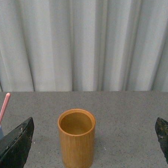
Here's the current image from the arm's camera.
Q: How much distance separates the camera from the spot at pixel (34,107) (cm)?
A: It's roughly 55.1 centimeters from the lens.
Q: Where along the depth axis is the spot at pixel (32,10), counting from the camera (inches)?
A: I'd estimate 20.2 inches.
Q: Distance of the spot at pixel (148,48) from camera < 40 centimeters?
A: No.
